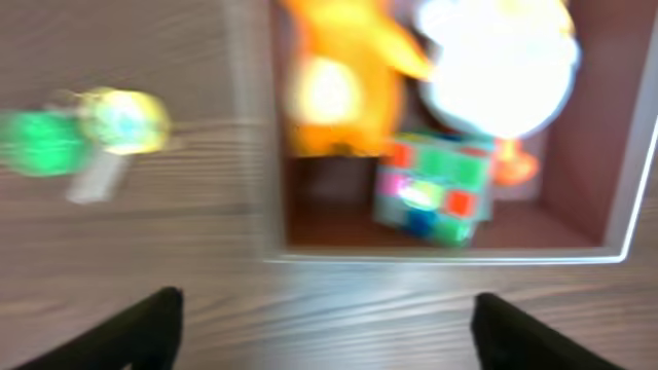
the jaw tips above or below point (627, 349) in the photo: Above.
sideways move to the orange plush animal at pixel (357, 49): 0.015 m to the right.
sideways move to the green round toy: 0.222 m to the left.
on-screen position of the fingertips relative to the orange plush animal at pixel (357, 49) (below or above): Below.
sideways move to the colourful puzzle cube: 0.060 m to the right.
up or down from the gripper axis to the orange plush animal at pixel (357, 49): Up.
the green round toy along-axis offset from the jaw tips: 0.176 m.
